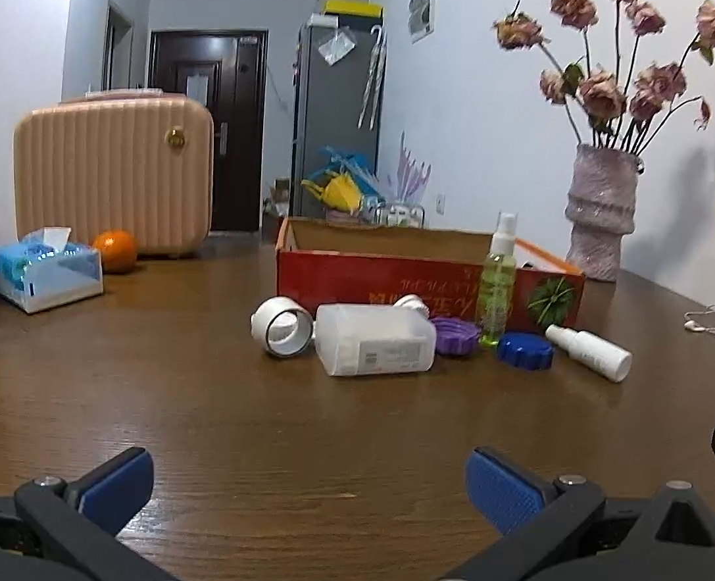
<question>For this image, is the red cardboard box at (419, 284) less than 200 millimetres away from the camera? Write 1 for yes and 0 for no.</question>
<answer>0</answer>
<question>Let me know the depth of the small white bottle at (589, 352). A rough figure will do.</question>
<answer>About 426 millimetres</answer>
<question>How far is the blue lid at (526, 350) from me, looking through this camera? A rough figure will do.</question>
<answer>About 418 millimetres</answer>
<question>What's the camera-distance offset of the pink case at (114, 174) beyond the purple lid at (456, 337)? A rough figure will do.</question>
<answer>About 209 millimetres</answer>
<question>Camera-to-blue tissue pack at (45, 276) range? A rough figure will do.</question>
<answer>About 445 millimetres</answer>
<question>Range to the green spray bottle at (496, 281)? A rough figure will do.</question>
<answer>About 449 millimetres</answer>
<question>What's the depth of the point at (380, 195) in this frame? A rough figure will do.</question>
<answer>About 2757 millimetres</answer>
